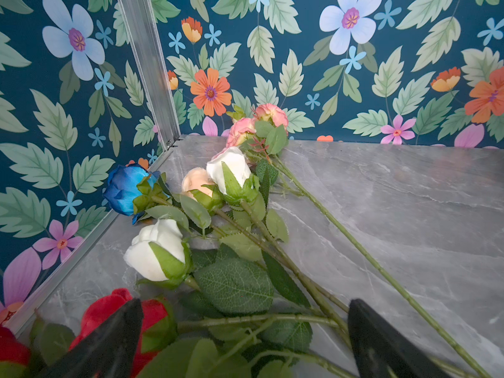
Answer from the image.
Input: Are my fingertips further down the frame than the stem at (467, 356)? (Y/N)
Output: N
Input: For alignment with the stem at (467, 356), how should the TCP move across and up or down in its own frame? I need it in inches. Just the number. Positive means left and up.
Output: (-6.3, -3.2)
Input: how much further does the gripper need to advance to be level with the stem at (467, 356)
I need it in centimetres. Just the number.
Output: 2.3
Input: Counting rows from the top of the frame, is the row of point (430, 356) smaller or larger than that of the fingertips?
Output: larger
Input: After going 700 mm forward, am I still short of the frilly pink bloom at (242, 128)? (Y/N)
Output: N
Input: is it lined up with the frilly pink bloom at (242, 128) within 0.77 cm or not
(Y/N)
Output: N
